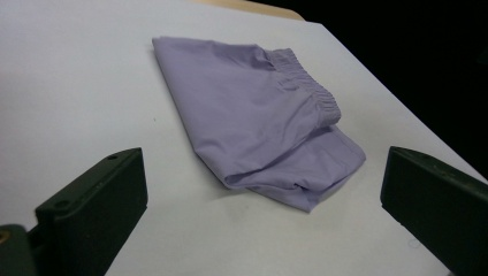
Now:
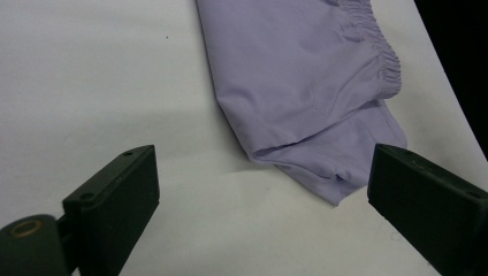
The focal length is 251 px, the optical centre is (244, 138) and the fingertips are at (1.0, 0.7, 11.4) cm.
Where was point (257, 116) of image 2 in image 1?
[225, 155]
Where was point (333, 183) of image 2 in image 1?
[299, 193]
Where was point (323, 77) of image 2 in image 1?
[271, 119]
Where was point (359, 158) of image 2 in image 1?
[317, 170]
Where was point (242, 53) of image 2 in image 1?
[207, 117]
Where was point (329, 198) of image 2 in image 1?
[300, 206]
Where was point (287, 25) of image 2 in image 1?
[238, 92]
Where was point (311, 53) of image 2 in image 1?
[261, 106]
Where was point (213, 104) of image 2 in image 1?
[193, 155]
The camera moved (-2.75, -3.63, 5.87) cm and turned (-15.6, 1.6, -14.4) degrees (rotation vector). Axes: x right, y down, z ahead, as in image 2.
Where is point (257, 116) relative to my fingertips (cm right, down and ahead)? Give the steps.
Match in image 1: (225, 155)
Lens distortion: small
With the camera's turn undone = (225, 155) rotated by (15.6, -1.6, 14.4) degrees = (222, 80)
Parallax in y = 80 − 116 = -36 px
Pixels from centre = 80 − 138 = -58 px
Depth = (focal length × move down − pixels from centre × move ahead) ÷ parallax = (251 × (-3.63) − (-58) × 5.87) ÷ (-36) = (-911.13 − (-340.46)) ÷ (-36) = -570.67 ÷ (-36) = 15.9 cm
Right of the camera = (x − centre x) × depth ÷ focal length = (257 − 244) × 15.9 ÷ 251 = 0.8 cm
Down from the camera = (y − centre y) × depth ÷ focal length = (116 − 138) × 15.9 ÷ 251 = -1.4 cm
Offset = (right, down, depth) − fingertips = (0.8, -1.4, 15.9) − (1.0, 0.7, 11.4) = (-0.2, -2.1, 4.5) cm
Is that point where the fingertips would close? no
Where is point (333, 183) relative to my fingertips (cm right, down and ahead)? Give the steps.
Match in image 1: (299, 193)
Lens distortion: small
With the camera's turn undone = (299, 193) rotated by (15.6, -1.6, 14.4) degrees = (284, 135)
Parallax in x = 284 − 333 = -49 px
Pixels from centre = 284 − 244 = 40 px
Depth = (focal length × move right − pixels from centre × move ahead) ÷ parallax = (251 × (-2.75) − 40 × 5.87) ÷ (-49) = (-690.25 − 234.8) ÷ (-49) = -925.05 ÷ (-49) = 18.9 cm
Right of the camera = (x − centre x) × depth ÷ focal length = (333 − 244) × 18.9 ÷ 251 = 6.7 cm
Down from the camera = (y − centre y) × depth ÷ focal length = (183 − 138) × 18.9 ÷ 251 = 3.4 cm
Offset = (right, down, depth) − fingertips = (6.7, 3.4, 18.9) − (1.0, 0.7, 11.4) = (5.7, 2.7, 7.5) cm
Is that point where the fingertips would close? no
